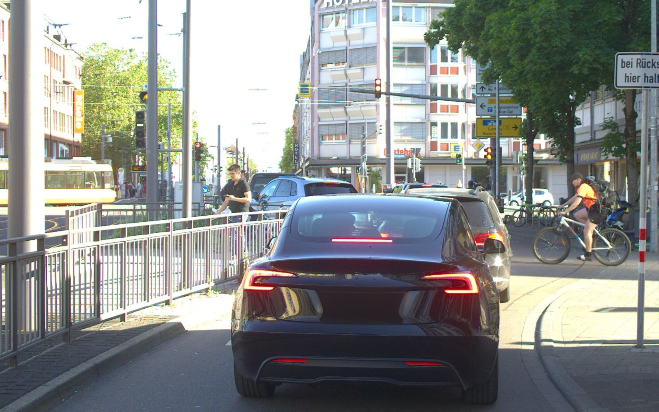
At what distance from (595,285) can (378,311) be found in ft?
35.3

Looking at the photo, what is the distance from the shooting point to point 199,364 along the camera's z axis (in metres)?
9.85

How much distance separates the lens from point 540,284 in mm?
17443

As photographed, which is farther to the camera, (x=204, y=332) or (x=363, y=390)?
(x=204, y=332)

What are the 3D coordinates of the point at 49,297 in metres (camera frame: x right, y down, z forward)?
(-2.21, 0.76, 9.39)

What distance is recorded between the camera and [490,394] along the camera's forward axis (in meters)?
7.95

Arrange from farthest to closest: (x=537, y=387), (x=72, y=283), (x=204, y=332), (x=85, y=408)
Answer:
(x=204, y=332)
(x=72, y=283)
(x=537, y=387)
(x=85, y=408)

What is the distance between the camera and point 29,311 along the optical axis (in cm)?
888

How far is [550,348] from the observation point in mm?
10827

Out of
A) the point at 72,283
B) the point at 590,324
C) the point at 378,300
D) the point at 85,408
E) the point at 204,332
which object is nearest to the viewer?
the point at 378,300

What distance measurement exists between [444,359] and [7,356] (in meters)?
3.22

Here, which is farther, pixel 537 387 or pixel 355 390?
pixel 537 387

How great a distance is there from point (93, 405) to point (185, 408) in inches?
24.9

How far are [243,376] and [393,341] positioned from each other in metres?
1.29

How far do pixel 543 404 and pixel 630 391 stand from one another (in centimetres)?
69

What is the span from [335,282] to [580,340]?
4.81 meters

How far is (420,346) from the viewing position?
24.7ft

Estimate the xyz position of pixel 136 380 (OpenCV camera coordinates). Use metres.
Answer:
(-1.47, 1.37, 9.06)

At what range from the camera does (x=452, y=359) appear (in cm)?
735

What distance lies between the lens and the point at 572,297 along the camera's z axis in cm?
1579

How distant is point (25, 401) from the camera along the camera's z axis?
290 inches

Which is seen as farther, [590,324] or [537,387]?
[590,324]

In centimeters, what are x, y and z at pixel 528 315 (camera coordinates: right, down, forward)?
(236, 132, 1378)
